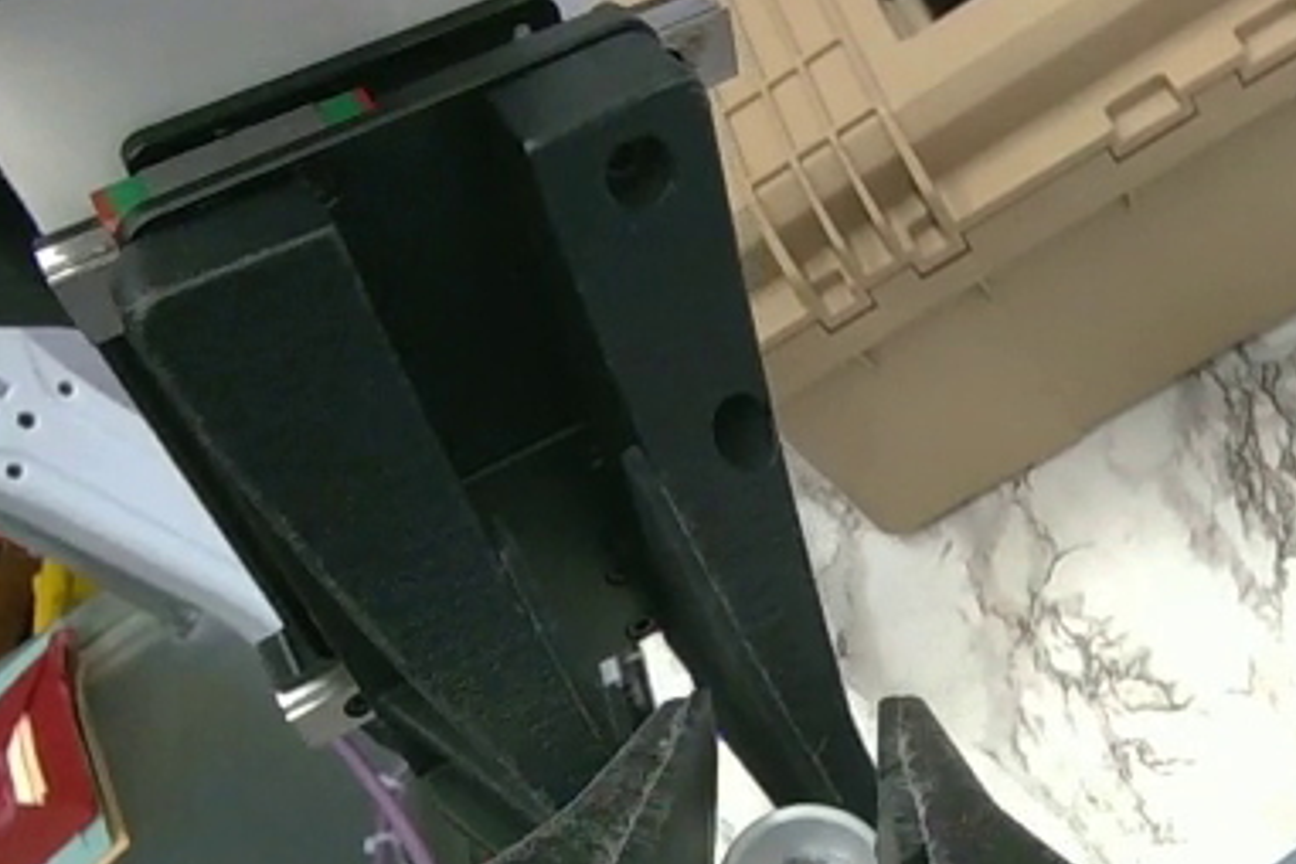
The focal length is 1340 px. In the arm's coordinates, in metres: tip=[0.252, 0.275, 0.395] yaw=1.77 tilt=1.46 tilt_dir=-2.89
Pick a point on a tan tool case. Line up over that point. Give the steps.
Tan tool case: at (1083, 103)
Going straight down, the gripper lands at: (846, 765)
Gap right in the picture: about 0.010 m
Gap up in the picture: about 0.316 m
Picture right, in the arm's axes = (cos(yaw), sin(yaw)) = (cos(1.77), sin(1.77)) = (-0.198, 0.980)
Picture up, in the arm's axes = (-sin(yaw), cos(yaw)) = (-0.980, -0.198)
Move = gap right * picture right + gap up * picture up = 0.010 * (-0.198, 0.980) + 0.316 * (-0.980, -0.198) = (-0.312, -0.053) m
Goal = tip + move = (0.252, 0.275) + (-0.312, -0.053) = (-0.060, 0.222) m
Distance to move = sqrt((-0.312)^2 + (-0.053)^2) = 0.316 m
Already lined up (within 0.02 m)? 0.316 >= 0.02, so no
